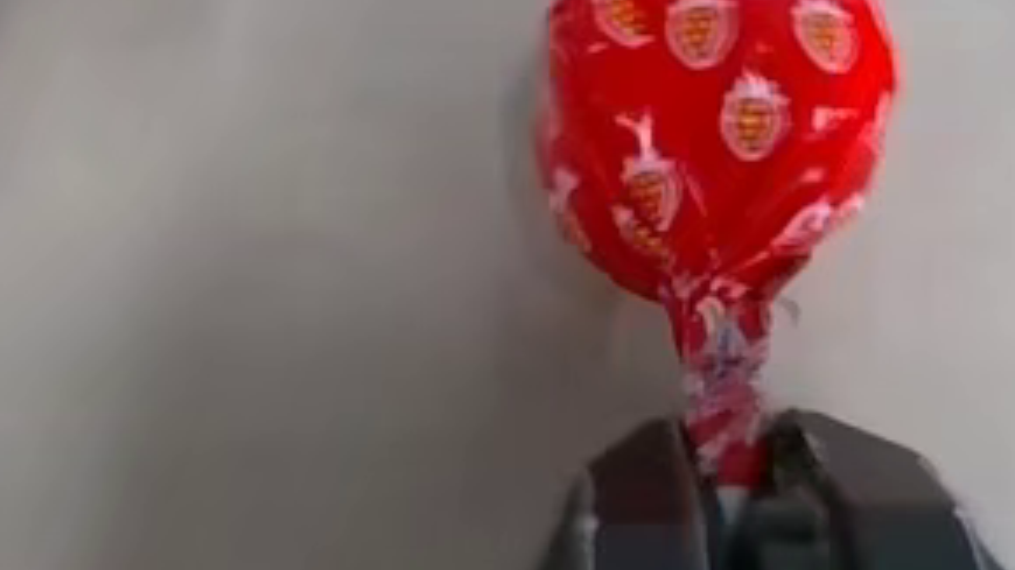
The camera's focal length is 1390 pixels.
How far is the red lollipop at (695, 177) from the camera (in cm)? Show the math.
Real size ≈ 2.3 cm
Edge pixels: (544, 117), (830, 231)
Size in the image = √((830 - 544)² + (231 - 117)²) = 308 px
Distance from the camera = focal length · real size / size in the image = 1390 · 2.3 / 308 = 10.4 cm
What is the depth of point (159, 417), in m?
0.106
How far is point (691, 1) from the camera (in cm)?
10.1
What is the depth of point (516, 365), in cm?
11.1
